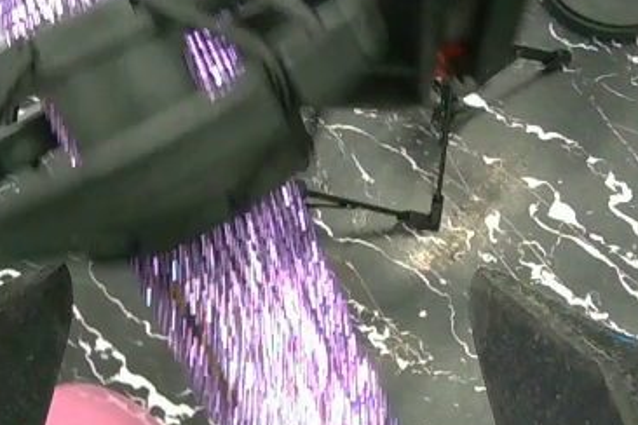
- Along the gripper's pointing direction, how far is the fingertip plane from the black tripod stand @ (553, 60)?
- 322 mm
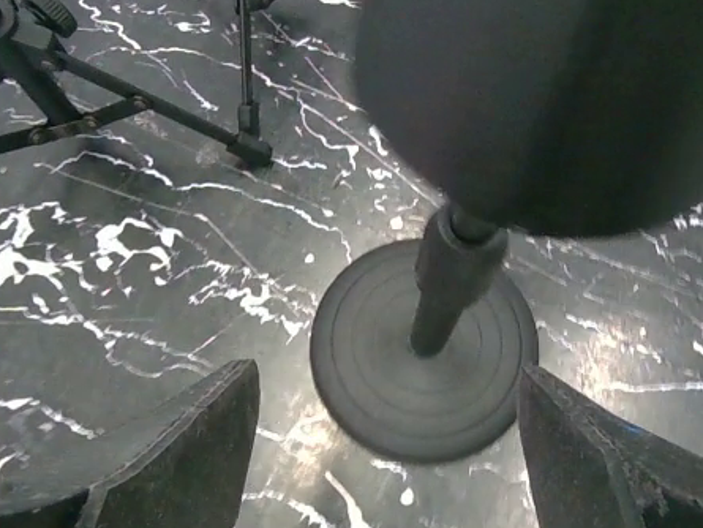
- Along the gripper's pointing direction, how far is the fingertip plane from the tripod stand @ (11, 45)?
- 160 mm
